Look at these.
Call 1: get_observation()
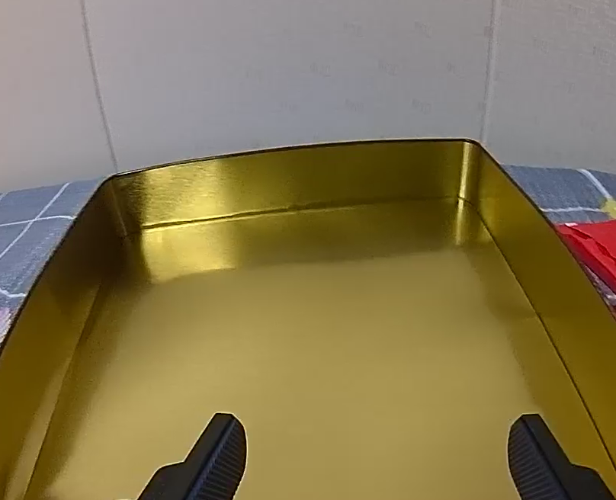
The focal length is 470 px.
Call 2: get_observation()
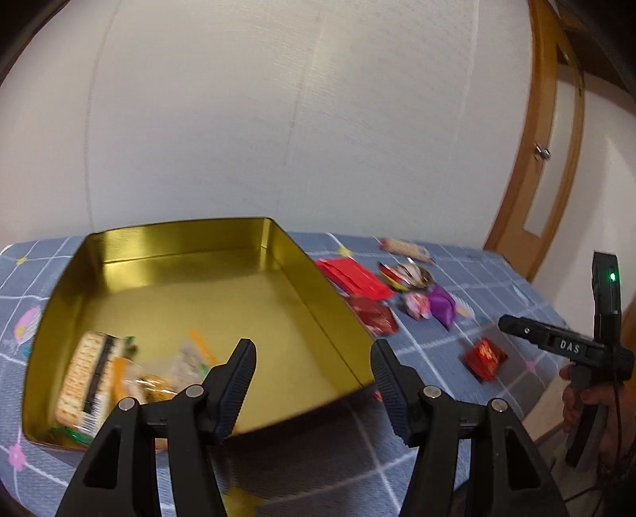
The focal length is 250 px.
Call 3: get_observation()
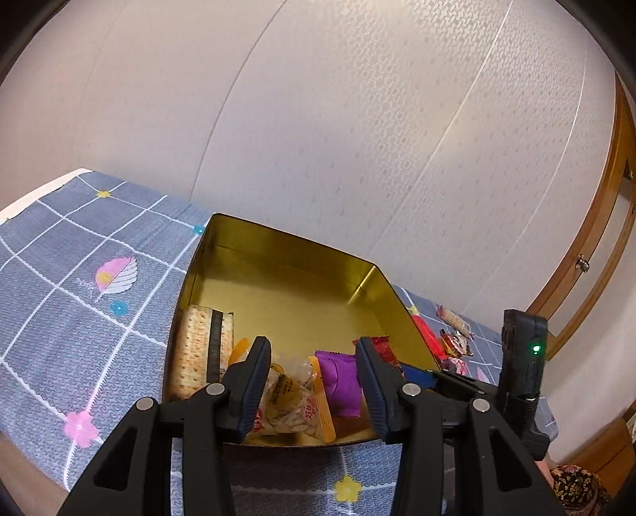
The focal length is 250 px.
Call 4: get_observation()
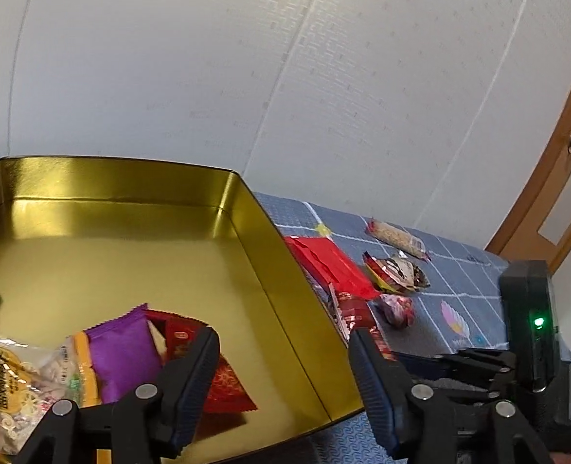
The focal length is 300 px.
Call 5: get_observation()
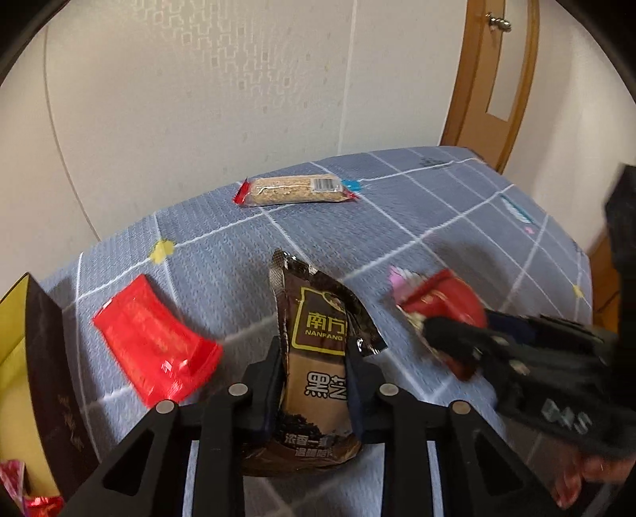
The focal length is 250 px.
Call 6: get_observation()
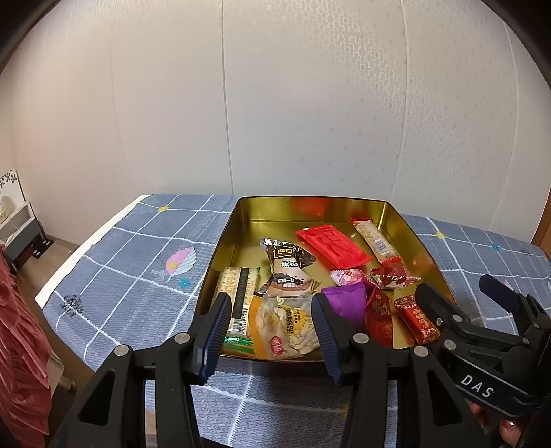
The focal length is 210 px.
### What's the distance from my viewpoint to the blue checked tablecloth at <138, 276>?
approximately 0.277 m

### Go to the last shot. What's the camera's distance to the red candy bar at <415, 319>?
approximately 0.182 m

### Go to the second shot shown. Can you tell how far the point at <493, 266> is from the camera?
approximately 0.552 m

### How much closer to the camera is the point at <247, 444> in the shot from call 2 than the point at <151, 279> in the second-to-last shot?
0.032 m

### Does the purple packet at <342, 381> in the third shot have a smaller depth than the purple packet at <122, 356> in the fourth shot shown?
no

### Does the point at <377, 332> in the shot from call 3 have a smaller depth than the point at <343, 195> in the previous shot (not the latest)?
no

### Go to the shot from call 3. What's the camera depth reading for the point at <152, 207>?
approximately 0.322 m

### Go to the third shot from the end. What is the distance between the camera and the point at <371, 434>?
approximately 0.171 m

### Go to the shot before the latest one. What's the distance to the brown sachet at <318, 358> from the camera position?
approximately 0.099 m

